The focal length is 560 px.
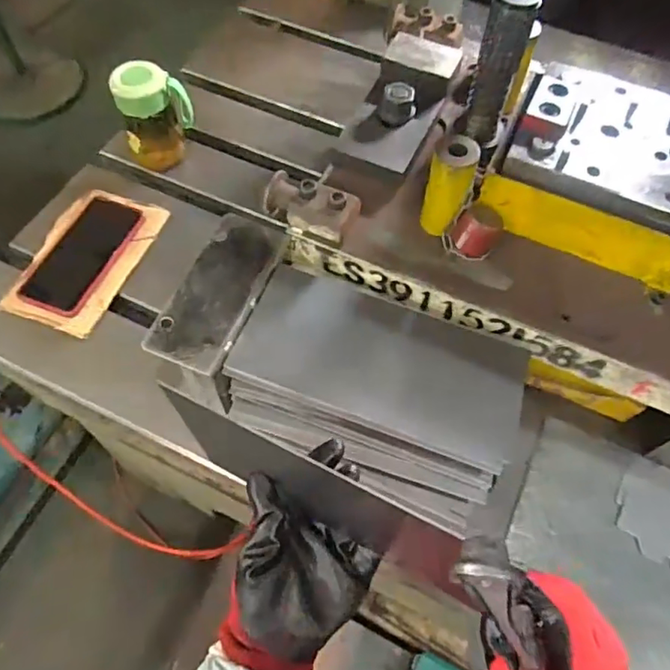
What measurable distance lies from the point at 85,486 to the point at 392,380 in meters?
1.340

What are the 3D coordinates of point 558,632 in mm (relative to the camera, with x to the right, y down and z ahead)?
(121, 161, 299)

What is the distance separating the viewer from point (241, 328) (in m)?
0.515

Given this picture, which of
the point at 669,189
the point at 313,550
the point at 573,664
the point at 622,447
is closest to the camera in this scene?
the point at 573,664

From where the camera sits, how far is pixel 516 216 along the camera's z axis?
1.811ft

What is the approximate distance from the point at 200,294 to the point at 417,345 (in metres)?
0.207

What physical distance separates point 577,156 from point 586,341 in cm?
17.1

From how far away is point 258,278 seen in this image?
0.533 metres

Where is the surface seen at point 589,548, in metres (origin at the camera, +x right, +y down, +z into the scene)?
(0.253, 0.212, 0.548)

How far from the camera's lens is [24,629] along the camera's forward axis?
1.562 m

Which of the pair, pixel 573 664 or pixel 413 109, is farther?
pixel 413 109

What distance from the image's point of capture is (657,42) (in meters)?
1.742

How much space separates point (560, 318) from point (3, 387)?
2.184 ft

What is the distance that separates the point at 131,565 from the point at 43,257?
4.154 feet

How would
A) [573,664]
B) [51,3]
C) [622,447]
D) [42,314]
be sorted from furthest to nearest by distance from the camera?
[51,3]
[42,314]
[622,447]
[573,664]

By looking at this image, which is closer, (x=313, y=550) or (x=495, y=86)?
(x=313, y=550)

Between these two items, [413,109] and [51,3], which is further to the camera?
[51,3]

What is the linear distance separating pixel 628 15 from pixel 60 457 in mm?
2195

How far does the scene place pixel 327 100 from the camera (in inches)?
34.78

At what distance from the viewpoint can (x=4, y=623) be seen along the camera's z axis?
5.043 ft

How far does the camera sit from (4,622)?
5.047ft

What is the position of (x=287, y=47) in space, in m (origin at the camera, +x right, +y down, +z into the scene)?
(-0.079, -0.482, 0.942)

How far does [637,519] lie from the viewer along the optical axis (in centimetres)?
55.2
